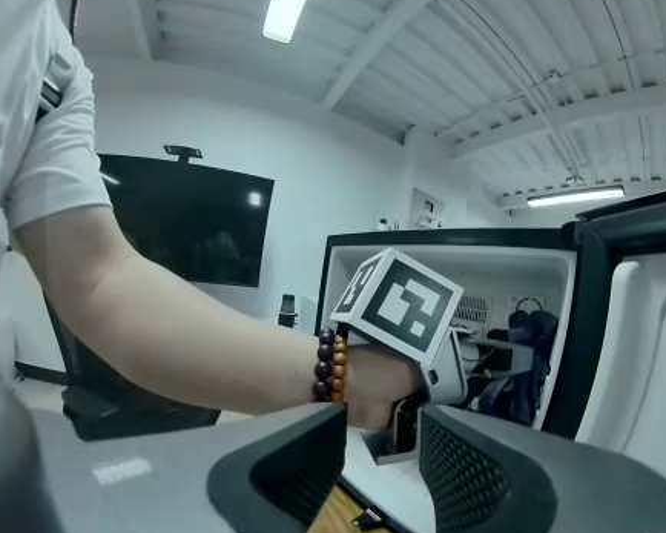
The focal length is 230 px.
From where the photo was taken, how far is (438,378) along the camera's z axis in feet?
0.443

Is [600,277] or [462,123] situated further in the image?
[462,123]

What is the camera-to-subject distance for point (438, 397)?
13.1 cm

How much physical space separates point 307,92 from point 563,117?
2320 millimetres

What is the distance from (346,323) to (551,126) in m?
2.427

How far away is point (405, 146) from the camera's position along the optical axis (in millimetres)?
2369

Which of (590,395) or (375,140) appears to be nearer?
(590,395)

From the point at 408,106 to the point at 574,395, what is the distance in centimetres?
265.8

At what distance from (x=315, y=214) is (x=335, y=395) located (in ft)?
6.504

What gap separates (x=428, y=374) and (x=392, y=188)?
2434mm

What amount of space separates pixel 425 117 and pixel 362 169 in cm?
90.5

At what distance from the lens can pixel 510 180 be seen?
2.667 m

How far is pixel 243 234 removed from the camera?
4.939 feet

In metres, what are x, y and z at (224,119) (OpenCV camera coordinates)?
(-0.939, -1.222, 1.784)

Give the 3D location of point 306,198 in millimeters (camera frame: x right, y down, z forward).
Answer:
(-240, -583, 2025)

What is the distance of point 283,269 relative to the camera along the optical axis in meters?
1.943

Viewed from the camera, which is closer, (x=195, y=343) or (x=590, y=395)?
(x=590, y=395)

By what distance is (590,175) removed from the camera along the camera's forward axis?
5.533 ft

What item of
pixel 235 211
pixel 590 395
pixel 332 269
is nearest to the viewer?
pixel 590 395

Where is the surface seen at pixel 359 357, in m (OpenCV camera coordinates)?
(0.018, 0.067, 0.164)

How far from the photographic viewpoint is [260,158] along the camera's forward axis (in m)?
1.891

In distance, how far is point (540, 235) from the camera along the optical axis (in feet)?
0.538

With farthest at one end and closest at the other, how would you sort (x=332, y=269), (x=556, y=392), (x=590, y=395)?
(x=332, y=269) > (x=556, y=392) > (x=590, y=395)
